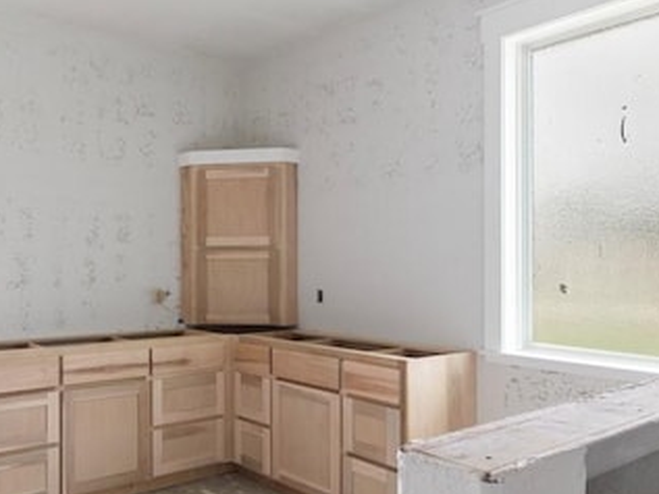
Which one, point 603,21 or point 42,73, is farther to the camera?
point 42,73

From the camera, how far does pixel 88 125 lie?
3670 mm

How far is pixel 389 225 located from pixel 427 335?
2.06 feet

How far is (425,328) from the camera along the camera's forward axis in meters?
3.45

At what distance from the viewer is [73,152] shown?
3.60 meters

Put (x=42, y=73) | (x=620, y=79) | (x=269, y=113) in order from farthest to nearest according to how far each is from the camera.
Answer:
(x=269, y=113) → (x=42, y=73) → (x=620, y=79)

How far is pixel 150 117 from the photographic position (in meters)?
3.98

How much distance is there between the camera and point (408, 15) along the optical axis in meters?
3.52

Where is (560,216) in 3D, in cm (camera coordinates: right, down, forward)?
(100, -13, 311)

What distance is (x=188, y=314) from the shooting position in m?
4.11

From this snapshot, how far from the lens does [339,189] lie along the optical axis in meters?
3.87

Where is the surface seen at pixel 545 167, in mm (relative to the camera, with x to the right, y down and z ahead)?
(948, -359, 3150)

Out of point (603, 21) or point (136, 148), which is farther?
point (136, 148)

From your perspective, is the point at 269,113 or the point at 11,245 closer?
the point at 11,245

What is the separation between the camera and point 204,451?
3604mm

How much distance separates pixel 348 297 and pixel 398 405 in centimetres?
100

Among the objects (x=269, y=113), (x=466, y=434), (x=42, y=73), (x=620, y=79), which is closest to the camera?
(x=466, y=434)

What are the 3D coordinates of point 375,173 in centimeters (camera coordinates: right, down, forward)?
(23, -41, 368)

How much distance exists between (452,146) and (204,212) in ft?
5.30

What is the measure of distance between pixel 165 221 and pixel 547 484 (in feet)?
11.7

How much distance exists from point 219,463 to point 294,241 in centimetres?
147

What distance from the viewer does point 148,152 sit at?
3971 mm

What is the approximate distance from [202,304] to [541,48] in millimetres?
2375
